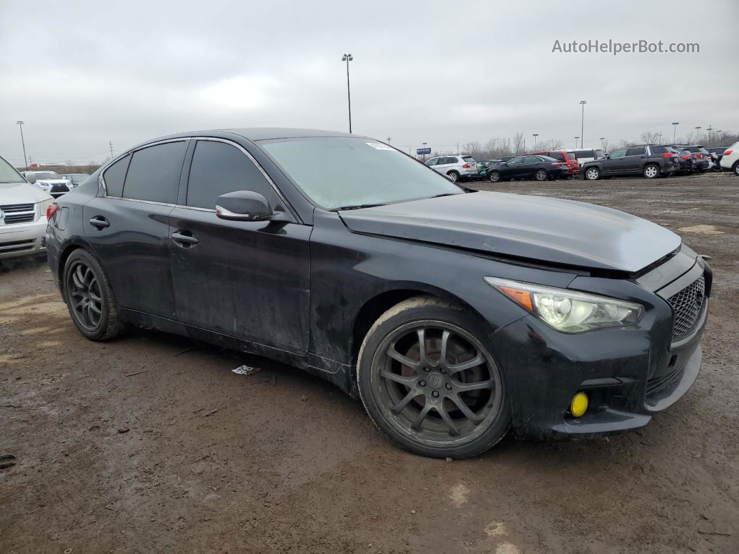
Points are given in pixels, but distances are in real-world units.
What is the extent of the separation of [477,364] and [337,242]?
928mm

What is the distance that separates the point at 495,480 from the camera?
2.47m

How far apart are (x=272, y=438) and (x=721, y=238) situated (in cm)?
792

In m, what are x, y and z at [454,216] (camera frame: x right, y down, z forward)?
(0.43, -0.31, 2.88)

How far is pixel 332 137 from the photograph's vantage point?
3932 millimetres

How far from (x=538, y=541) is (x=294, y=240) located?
181 centimetres

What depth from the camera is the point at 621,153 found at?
25.8 meters

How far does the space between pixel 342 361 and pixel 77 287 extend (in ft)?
8.91

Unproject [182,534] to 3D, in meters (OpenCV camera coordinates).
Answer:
(-0.73, 1.00, 2.20)

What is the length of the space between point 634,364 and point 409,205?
148 cm

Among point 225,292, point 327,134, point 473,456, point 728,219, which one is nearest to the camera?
point 473,456

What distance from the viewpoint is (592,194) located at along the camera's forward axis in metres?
17.1

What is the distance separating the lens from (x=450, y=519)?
223 centimetres

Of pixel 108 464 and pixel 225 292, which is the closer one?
pixel 108 464

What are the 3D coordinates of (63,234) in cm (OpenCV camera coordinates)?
(-244, -34, 452)

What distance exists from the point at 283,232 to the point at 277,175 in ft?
1.21

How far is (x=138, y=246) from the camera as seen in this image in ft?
12.6

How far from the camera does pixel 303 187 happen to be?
3195 millimetres

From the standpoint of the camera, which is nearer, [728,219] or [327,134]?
[327,134]

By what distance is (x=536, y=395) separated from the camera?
7.69ft

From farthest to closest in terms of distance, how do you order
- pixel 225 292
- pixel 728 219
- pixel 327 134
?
pixel 728 219 > pixel 327 134 > pixel 225 292

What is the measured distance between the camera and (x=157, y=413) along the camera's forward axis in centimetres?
324

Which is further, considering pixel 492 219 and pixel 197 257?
pixel 197 257
